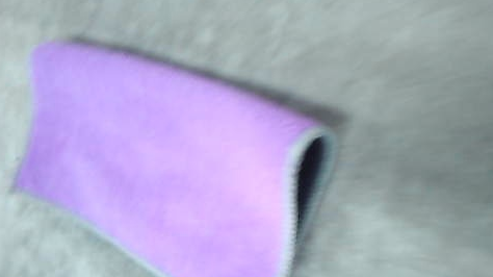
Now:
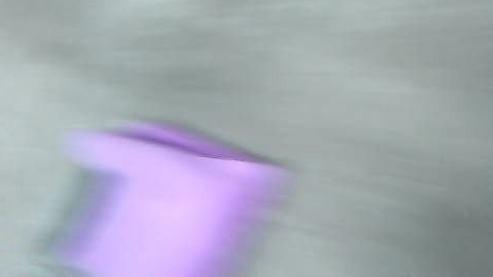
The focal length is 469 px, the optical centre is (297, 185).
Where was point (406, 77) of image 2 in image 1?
out of view
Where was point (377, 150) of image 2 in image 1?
[267, 9]
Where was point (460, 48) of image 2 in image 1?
out of view
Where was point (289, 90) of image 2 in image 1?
out of view
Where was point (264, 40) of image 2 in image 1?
out of view
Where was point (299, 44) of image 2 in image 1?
out of view
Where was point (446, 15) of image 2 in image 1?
out of view
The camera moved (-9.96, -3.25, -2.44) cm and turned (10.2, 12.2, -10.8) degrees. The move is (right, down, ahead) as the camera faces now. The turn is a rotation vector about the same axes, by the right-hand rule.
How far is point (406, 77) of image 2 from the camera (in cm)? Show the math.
In image 1: out of view, so can't triangulate
Estimated depth ~ 27.5 cm
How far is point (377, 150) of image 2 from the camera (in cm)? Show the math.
In image 1: (267, 9)
Lens distortion: small
Without the rotation = (267, 9) rotated by (-10.2, -12.2, 10.8) degrees = (194, 84)
Disparity in x = 194 - 377 = -183 px
Pixels from centre = 194 - 297 = -103 px
Depth = (focal length * move right - pixels from centre * move ahead) / disparity = (469 * (-9.96) - (-103) * (-2.44)) / (-183) = (-4671.24 - 251.32) / (-183) = -4922.56 / (-183) = 26.9 cm
